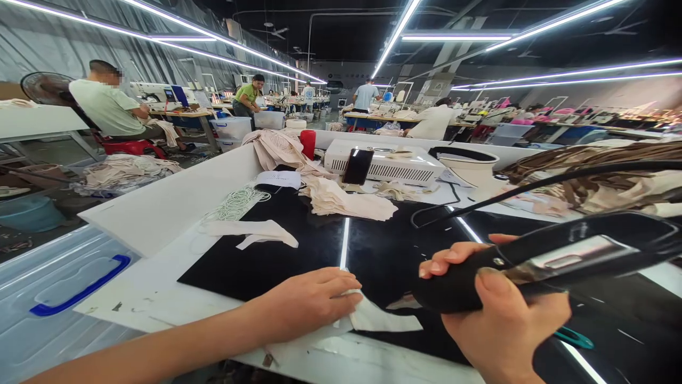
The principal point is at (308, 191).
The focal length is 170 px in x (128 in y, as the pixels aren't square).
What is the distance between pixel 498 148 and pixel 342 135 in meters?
0.62

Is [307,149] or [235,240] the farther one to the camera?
[307,149]

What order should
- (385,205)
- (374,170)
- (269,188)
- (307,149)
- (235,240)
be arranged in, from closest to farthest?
(235,240) → (385,205) → (269,188) → (374,170) → (307,149)

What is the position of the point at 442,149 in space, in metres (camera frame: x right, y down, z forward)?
(0.532, -0.222, 0.655)

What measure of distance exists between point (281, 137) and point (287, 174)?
18.1 centimetres

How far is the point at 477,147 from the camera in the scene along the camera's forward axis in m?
0.67

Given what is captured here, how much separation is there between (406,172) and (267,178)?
1.554 feet

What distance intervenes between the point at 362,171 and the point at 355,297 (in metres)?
0.46

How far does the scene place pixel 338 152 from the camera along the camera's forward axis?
1.990 feet

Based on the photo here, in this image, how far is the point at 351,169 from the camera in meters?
0.57

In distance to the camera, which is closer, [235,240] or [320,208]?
[235,240]

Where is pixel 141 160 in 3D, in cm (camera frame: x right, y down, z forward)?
(-124.6, -31.5, 123.0)

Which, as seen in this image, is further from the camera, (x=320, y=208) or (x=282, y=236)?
(x=320, y=208)

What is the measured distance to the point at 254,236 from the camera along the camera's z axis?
340 mm

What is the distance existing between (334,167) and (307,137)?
20.0cm

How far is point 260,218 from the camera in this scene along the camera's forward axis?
62.4 cm

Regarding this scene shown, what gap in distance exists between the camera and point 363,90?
348.5 cm

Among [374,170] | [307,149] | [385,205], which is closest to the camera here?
[385,205]

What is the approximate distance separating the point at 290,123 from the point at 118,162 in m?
1.33

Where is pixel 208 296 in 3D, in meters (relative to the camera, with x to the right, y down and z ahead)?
(-0.149, 0.209, 0.248)

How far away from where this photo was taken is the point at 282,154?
553mm

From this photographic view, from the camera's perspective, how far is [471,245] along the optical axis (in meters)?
0.15

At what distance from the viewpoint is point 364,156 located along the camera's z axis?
55.4cm
